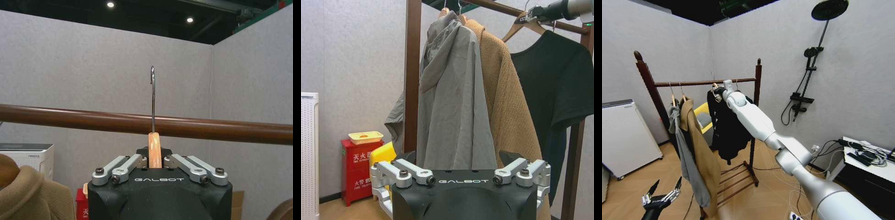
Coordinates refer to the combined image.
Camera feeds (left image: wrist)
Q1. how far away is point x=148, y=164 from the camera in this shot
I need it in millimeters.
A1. 169mm

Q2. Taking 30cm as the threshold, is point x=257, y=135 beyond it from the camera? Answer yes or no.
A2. No

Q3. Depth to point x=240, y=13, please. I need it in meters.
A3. 3.104m

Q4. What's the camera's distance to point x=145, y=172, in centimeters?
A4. 13.2cm

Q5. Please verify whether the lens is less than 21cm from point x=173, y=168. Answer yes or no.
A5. Yes

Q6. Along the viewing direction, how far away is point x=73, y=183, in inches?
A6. 56.2in

